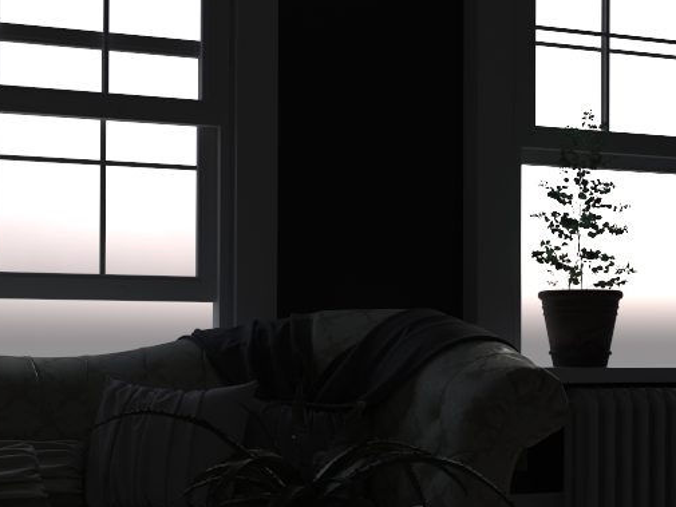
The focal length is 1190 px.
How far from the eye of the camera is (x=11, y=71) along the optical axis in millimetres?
4609

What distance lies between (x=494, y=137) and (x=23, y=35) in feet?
6.78

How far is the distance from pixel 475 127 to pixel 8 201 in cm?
205

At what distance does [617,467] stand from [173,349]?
2.18 m

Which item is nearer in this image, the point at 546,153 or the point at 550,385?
the point at 550,385

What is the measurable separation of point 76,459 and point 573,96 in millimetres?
2950

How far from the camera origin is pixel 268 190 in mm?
4915

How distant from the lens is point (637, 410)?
5273 millimetres

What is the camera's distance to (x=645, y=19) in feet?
18.9

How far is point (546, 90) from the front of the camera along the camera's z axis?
5523mm

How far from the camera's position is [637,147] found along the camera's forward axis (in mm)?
5658

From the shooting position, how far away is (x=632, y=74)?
5708 mm

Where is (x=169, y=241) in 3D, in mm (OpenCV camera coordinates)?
(-692, -49, 4853)

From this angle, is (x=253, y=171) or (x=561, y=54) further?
(x=561, y=54)

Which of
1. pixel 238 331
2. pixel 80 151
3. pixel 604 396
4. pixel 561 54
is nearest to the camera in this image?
pixel 238 331

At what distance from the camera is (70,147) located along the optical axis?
15.5ft

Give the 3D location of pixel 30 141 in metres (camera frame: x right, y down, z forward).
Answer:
(-1.21, -0.44, 4.67)

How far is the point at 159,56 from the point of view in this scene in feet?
15.9

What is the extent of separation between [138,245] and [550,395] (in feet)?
6.44

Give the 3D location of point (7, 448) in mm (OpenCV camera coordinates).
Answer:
(-1021, 602, 3590)

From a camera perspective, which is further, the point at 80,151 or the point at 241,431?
the point at 80,151

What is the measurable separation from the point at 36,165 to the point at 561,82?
2.42m

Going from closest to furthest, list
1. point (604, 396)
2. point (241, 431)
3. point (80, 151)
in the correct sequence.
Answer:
point (241, 431) < point (80, 151) < point (604, 396)
